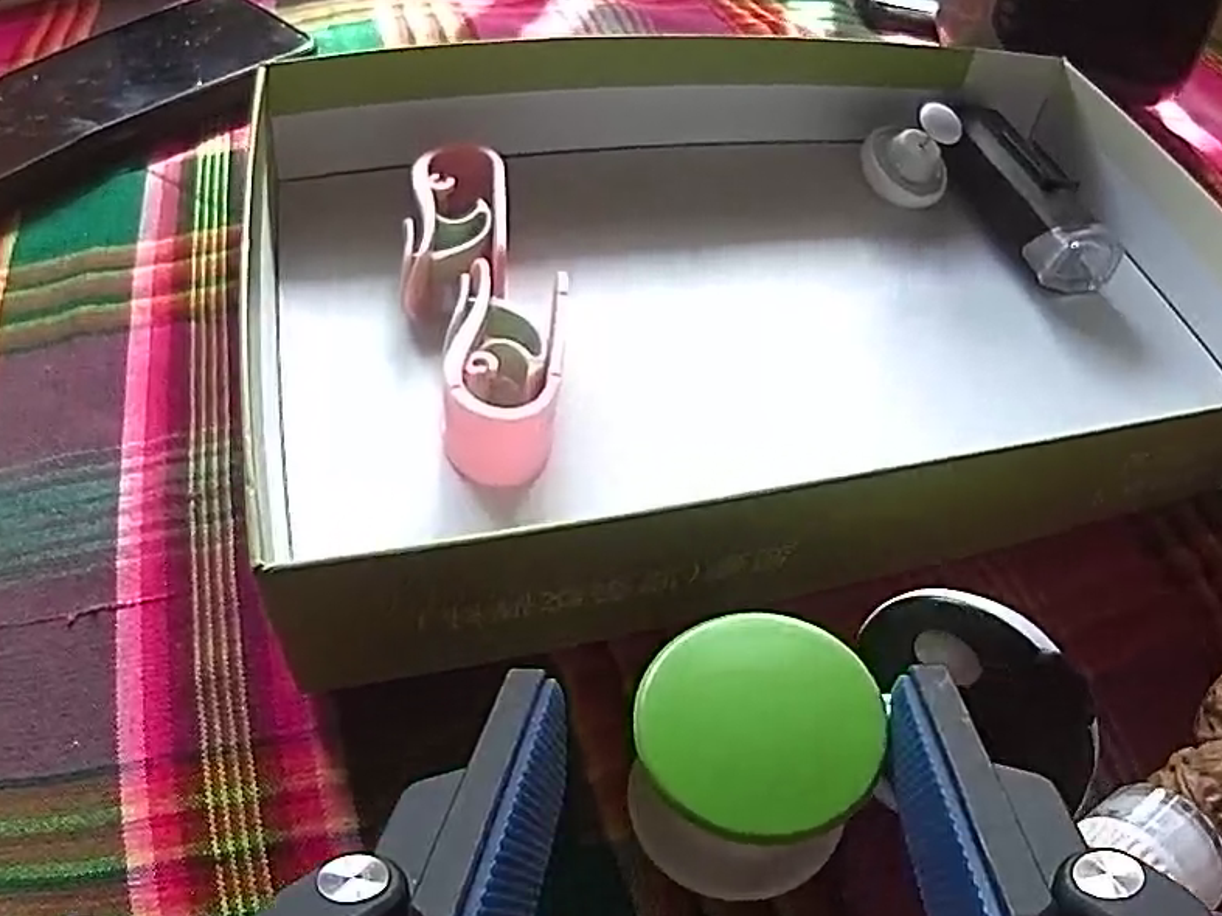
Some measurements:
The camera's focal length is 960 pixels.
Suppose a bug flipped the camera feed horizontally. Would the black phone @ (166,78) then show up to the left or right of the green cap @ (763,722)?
right
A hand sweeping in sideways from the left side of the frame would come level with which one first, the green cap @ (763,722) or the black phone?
the black phone
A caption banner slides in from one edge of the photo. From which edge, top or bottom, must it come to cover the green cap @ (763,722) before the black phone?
bottom
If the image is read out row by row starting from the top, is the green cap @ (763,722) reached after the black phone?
yes
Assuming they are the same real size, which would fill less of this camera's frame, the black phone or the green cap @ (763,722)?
the black phone
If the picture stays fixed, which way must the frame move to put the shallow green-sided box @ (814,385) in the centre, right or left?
right
